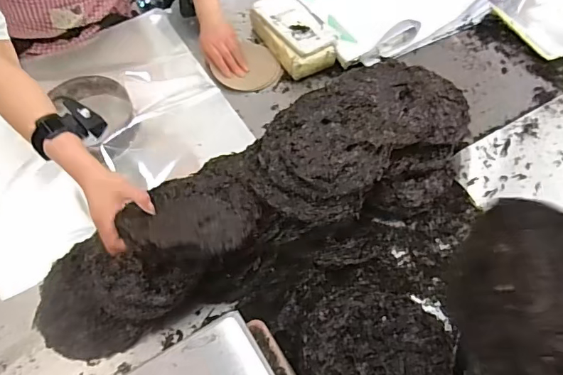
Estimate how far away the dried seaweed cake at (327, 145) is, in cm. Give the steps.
Opposite edges: (366, 97), (275, 209)
Actual size: about 22.8 cm
Size in pixels = sqrt((366 - 275)^2 + (209 - 97)^2) = 144 px
Focal length: about 450 px
Distance = focal length * actual size / size in pixels = 450 * 22.8 / 144 = 71.2 cm
